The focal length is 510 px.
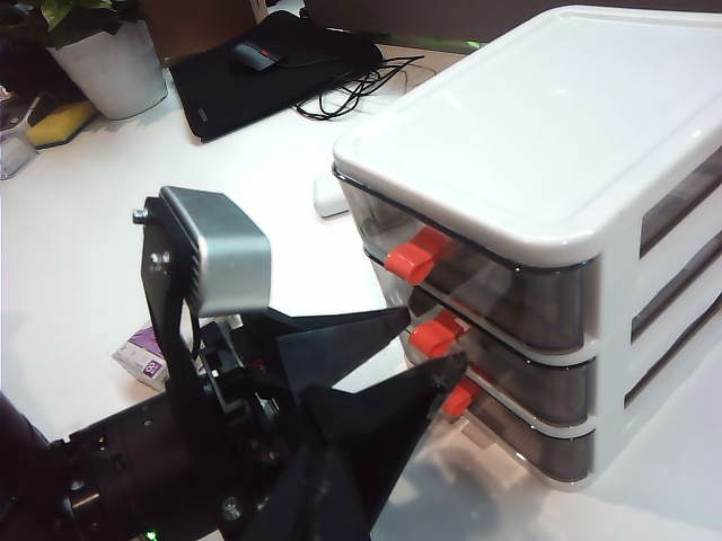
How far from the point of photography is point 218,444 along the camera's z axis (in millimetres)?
182

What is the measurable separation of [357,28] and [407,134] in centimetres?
69.0

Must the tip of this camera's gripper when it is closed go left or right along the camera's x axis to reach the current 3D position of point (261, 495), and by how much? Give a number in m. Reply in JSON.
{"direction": "left", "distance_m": 0.030}

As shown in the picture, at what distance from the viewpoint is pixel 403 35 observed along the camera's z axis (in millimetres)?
760

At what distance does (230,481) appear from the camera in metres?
0.185

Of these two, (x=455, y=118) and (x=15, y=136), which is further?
(x=15, y=136)

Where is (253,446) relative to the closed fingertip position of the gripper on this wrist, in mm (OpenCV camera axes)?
(-32, 27, 88)

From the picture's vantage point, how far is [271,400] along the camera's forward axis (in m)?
0.204

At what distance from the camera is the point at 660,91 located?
198mm

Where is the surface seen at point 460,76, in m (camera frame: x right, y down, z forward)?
(0.046, -0.096, 0.255)

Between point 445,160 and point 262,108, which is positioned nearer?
point 445,160

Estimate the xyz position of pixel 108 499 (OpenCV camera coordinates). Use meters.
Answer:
(-0.088, 0.079, 0.176)

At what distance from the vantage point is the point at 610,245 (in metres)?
0.160

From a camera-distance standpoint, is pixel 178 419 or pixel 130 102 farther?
pixel 130 102

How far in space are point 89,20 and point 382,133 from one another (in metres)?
0.713

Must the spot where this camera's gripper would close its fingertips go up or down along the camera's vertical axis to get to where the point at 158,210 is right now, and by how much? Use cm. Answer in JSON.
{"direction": "up", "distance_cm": 5.5}

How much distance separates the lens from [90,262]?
0.547 m

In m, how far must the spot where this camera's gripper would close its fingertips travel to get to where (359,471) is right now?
0.099

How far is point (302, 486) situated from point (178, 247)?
0.283ft

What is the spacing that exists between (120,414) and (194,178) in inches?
18.59

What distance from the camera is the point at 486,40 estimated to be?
653 mm

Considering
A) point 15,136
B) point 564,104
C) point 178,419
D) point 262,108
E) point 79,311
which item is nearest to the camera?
point 178,419

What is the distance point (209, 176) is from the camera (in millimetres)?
625

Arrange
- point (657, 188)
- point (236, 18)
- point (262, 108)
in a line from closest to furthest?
1. point (657, 188)
2. point (262, 108)
3. point (236, 18)

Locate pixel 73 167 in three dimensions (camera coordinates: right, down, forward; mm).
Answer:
(-439, -152, 771)

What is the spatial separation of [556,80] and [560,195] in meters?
0.087

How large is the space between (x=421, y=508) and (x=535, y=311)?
5.58 inches
